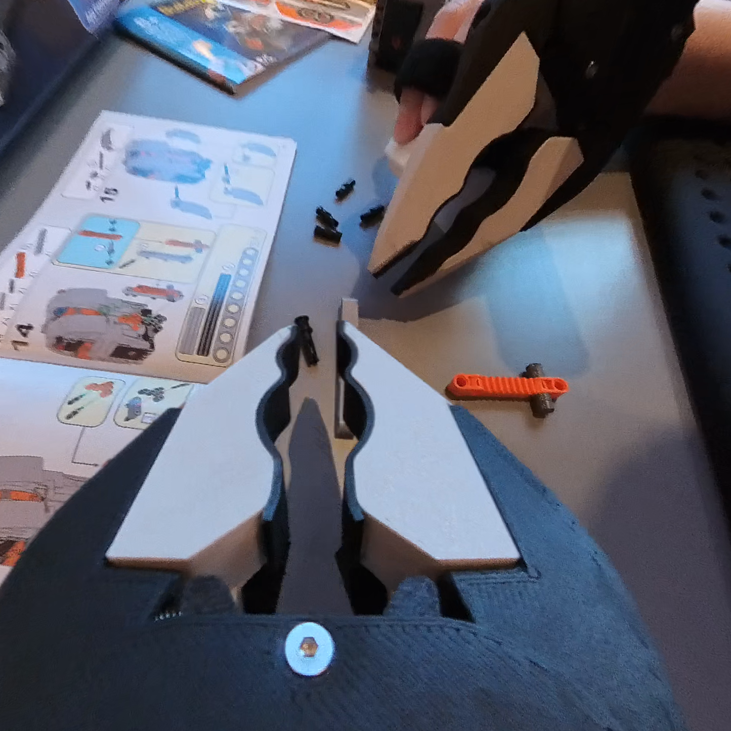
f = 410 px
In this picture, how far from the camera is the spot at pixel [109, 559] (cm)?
6.0
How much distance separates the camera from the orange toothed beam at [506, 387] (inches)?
7.8
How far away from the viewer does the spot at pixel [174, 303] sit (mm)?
180
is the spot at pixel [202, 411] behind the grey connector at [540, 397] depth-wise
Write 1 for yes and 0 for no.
0
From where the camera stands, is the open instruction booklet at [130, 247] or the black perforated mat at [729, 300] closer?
open instruction booklet
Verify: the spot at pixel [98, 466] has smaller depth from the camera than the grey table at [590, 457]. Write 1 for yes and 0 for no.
1
